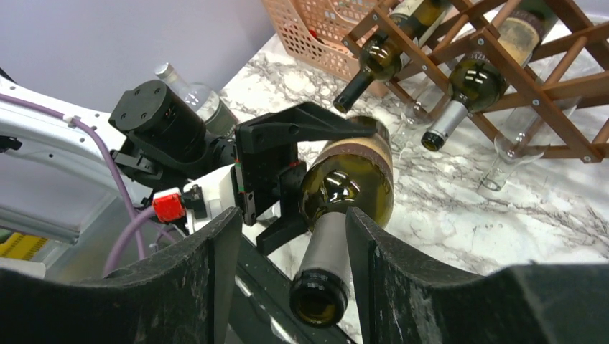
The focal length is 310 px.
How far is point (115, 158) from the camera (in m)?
0.346
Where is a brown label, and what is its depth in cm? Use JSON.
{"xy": [368, 147], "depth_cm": 25.5}
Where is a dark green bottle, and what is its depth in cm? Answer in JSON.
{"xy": [478, 85], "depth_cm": 40.8}
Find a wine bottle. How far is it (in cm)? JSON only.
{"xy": [347, 180], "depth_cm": 22.9}
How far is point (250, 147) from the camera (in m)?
0.247
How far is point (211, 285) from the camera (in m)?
0.097
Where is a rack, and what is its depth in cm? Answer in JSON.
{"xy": [536, 94], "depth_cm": 37.4}
